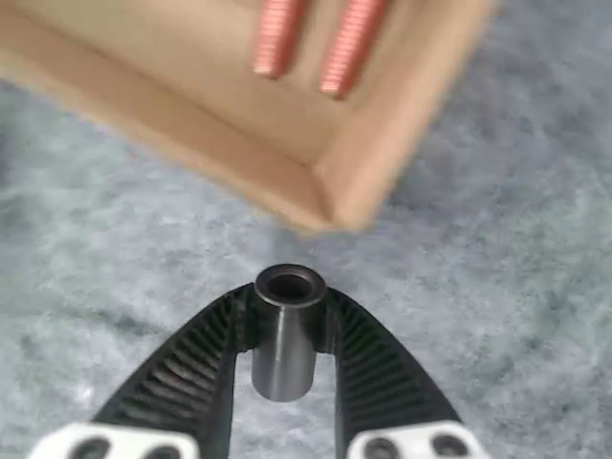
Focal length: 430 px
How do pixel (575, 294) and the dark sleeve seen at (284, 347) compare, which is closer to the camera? dark sleeve seen at (284, 347)
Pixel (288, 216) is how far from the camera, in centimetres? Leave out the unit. 8.9
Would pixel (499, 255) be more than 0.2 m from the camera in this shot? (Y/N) N
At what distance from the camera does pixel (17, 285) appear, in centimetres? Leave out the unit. 13.5
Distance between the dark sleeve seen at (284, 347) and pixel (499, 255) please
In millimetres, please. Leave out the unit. 71
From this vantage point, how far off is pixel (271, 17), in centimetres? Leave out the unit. 10.9
